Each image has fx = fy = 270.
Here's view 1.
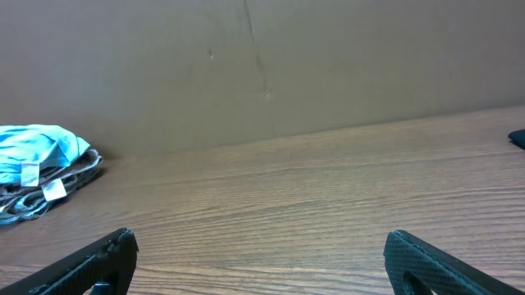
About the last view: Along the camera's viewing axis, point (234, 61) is 57.6 cm out.
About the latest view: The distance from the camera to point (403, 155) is 45.7 cm.
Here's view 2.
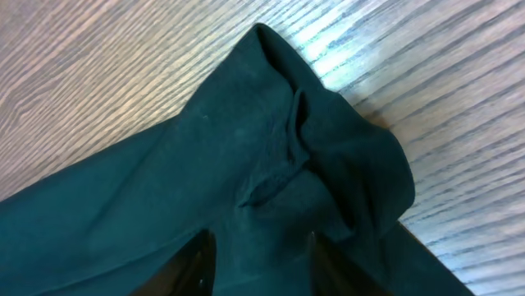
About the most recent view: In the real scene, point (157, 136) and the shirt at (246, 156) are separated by 6.4 cm, point to point.
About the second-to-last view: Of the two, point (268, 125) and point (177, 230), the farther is point (268, 125).
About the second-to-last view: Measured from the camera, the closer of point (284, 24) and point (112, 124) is point (284, 24).
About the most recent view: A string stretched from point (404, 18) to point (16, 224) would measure 32.5 cm.
